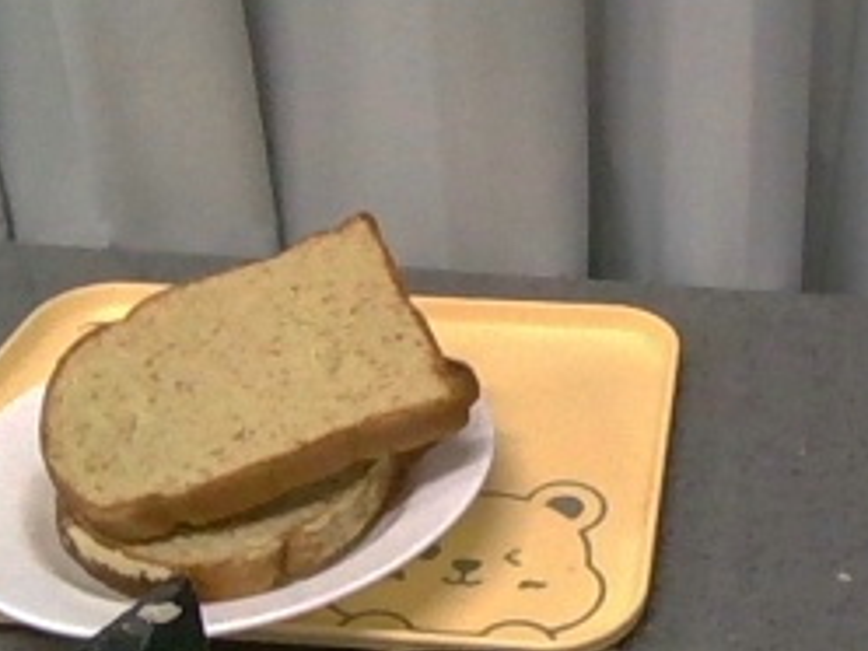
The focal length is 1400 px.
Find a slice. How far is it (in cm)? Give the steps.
Position in the image: (278, 372)
Edges: (48, 466), (422, 318)
Size in pixels = sqrt((422 - 48)^2 + (466 - 318)^2) = 402 px
Actual size: about 13.8 cm
Distance = focal length * actual size / size in pixels = 1400 * 13.8 / 402 = 48.1 cm
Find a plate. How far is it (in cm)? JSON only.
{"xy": [8, 558], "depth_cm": 49.3}
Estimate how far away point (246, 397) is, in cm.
48.8
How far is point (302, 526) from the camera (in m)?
0.48
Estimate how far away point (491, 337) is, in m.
0.67
